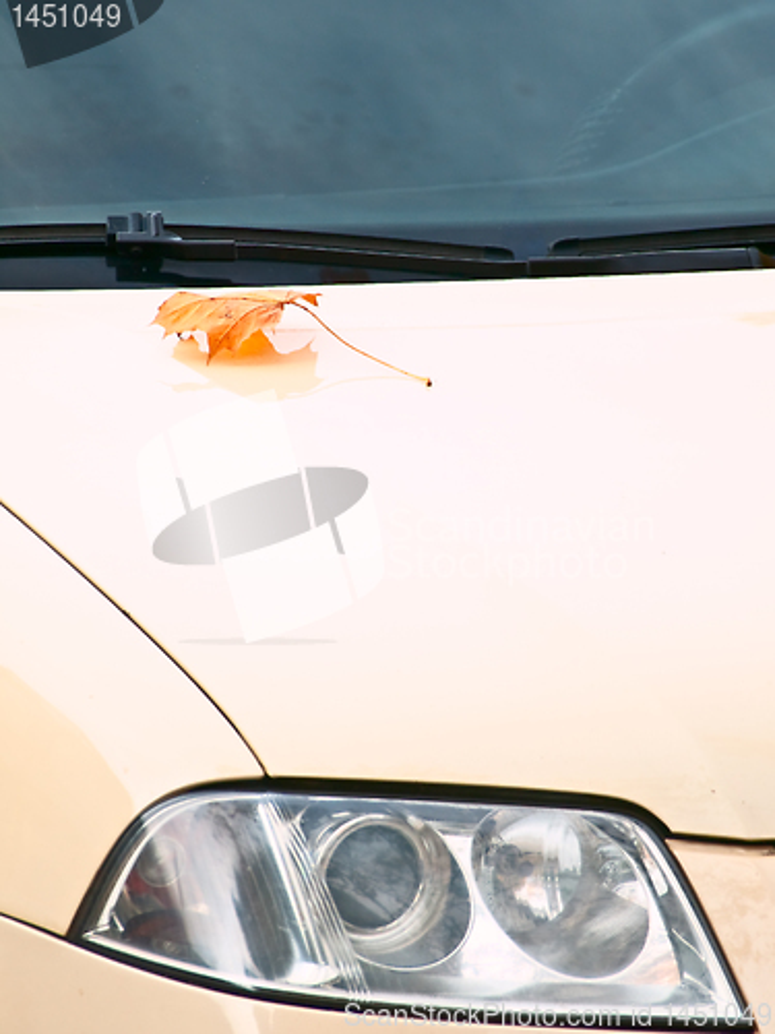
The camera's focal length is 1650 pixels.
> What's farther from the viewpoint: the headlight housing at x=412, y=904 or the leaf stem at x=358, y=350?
The leaf stem
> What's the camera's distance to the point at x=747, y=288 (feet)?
4.9 feet
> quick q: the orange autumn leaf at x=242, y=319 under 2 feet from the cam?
No
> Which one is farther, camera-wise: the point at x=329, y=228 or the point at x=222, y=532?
The point at x=329, y=228
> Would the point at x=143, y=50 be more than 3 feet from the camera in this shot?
Yes
